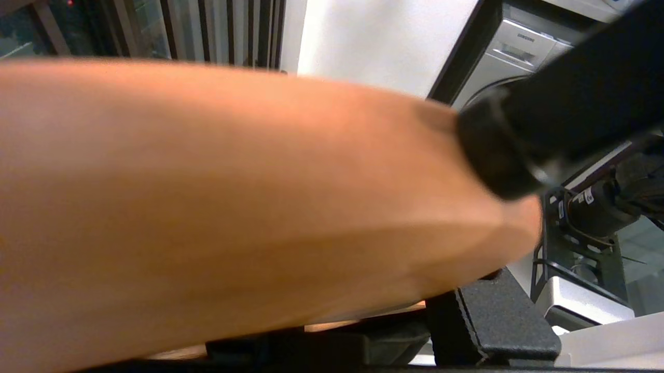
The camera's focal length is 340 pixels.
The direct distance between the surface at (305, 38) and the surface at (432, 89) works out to 2 feet.
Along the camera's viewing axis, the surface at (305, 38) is 5 feet out.
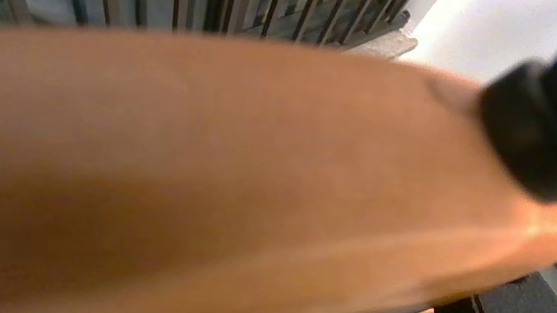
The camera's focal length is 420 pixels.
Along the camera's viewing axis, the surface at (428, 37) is 5 feet out.
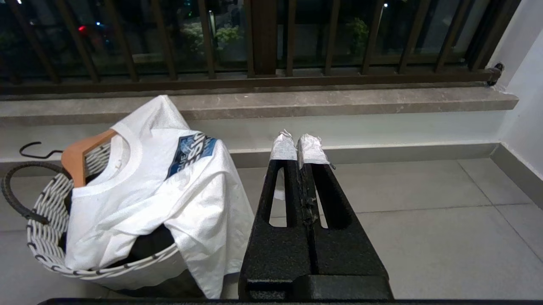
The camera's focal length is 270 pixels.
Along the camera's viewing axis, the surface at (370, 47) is 3 feet out.
